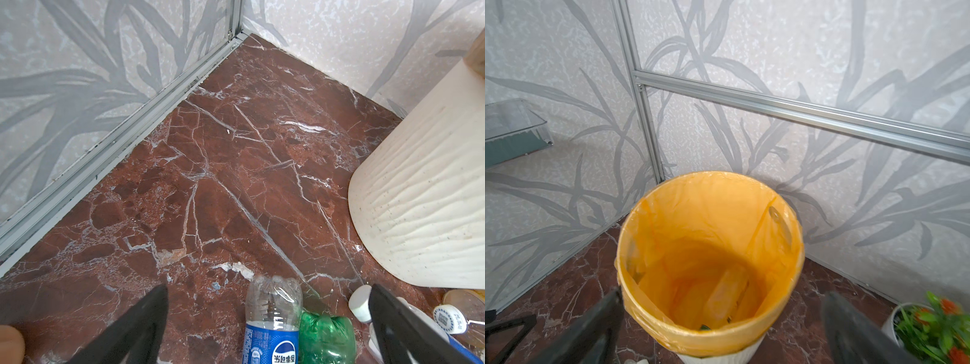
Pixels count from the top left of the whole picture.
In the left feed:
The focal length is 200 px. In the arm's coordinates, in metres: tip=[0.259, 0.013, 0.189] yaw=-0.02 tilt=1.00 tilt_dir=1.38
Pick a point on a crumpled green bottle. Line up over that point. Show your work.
Crumpled green bottle: at (327, 337)
Going straight down, the gripper lands at: (226, 303)
Error right in the image ≈ 0.101 m
Error up in the image ≈ -0.030 m
Image right, in the arm's axes = (cos(yaw), sin(yaw)) = (cos(-0.02), sin(-0.02)) = (1.000, -0.020)
Image up, in the arm's axes = (-sin(yaw), cos(yaw)) = (0.020, 1.000)
Move = error right × image right + error up × image up = 0.101 × (1.000, -0.020) + (-0.030) × (0.020, 1.000) = (0.100, -0.032) m
New position = tip + move = (0.259, 0.013) + (0.100, -0.032) = (0.359, -0.019) m
Length of the move = √(0.100² + (-0.032)²) = 0.105 m
Lined up to begin with (within 0.02 m)? 0.105 ≥ 0.02, so no
